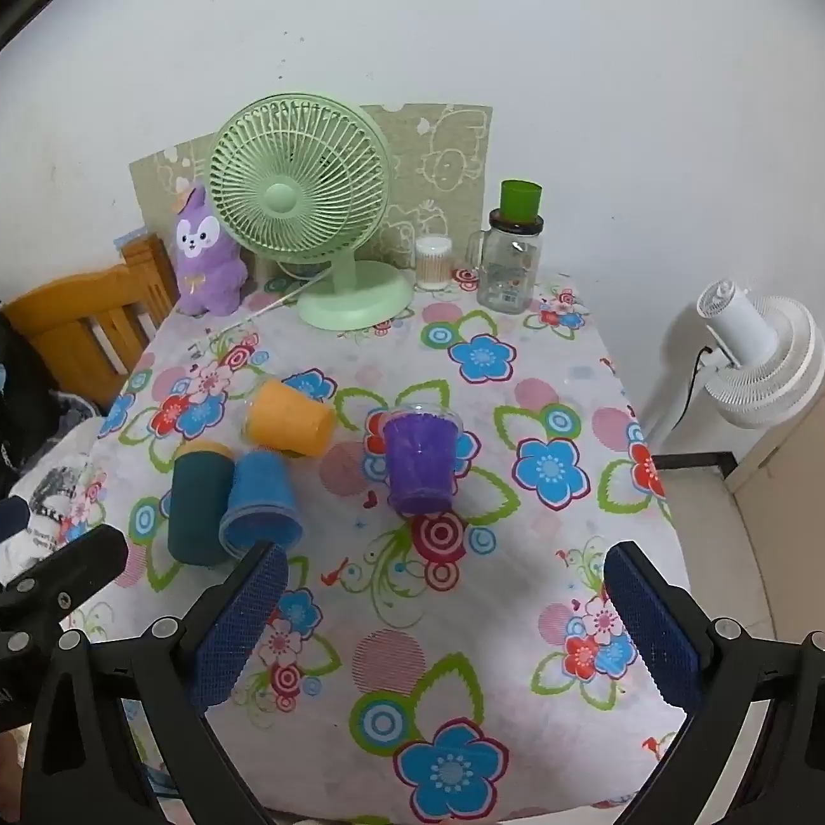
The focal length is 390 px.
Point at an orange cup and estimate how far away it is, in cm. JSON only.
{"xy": [283, 419], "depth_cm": 34.7}
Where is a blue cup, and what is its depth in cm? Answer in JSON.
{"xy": [263, 505], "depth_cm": 27.3}
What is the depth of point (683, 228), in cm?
55.2
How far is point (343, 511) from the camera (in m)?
0.350
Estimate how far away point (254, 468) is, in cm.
31.1
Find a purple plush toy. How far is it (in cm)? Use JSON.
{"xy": [210, 268], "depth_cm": 48.0}
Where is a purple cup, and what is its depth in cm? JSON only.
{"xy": [421, 433], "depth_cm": 32.8}
